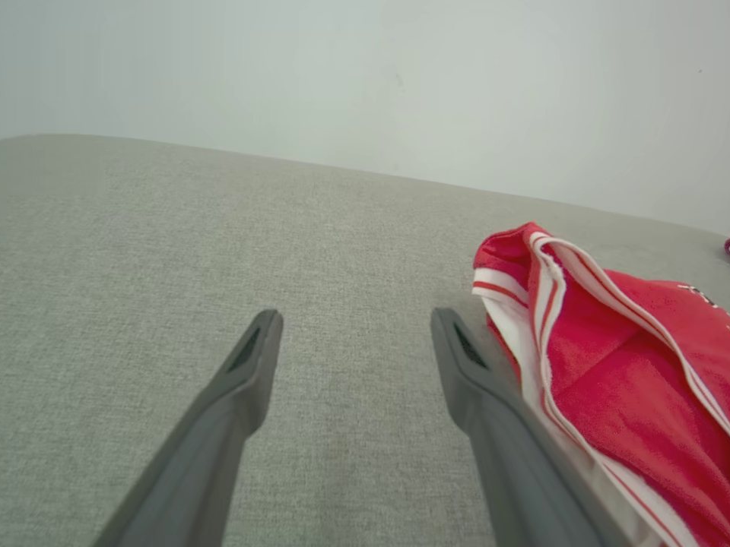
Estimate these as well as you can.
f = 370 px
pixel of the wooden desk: Wooden desk not visible
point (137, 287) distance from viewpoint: 202 millimeters
